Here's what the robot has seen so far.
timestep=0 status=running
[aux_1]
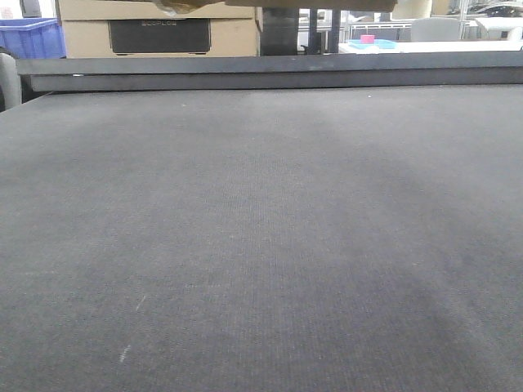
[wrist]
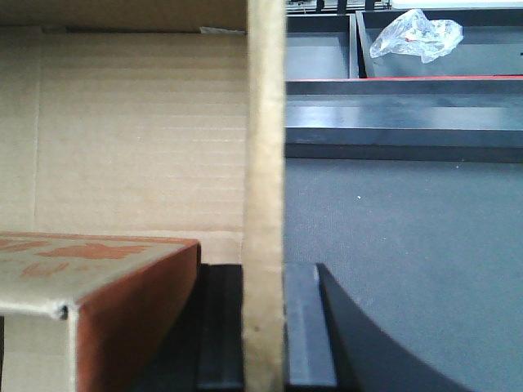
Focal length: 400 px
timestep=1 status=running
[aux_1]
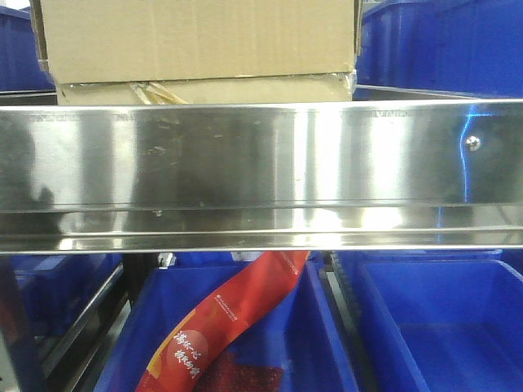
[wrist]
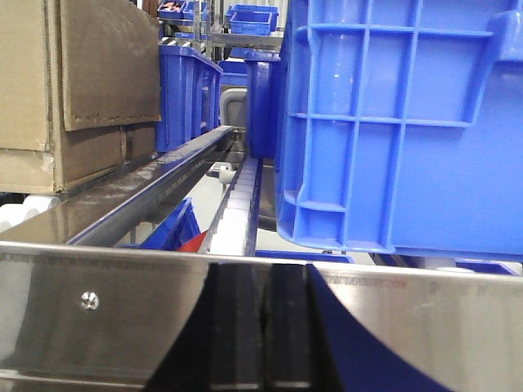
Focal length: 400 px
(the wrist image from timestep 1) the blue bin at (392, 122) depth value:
24.5 centimeters.
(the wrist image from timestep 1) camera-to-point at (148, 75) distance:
58.1 centimeters.
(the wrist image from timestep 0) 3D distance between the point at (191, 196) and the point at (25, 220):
10.9 centimeters.
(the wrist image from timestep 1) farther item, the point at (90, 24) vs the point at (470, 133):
The point at (90, 24).
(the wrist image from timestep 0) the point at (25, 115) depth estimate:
27.3 centimeters.
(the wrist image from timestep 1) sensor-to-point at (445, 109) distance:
24.4 centimeters.
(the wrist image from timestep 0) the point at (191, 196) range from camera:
26.4 centimeters.
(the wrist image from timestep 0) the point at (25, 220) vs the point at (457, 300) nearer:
The point at (25, 220).
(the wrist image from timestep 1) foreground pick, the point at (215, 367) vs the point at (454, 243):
The point at (215, 367).
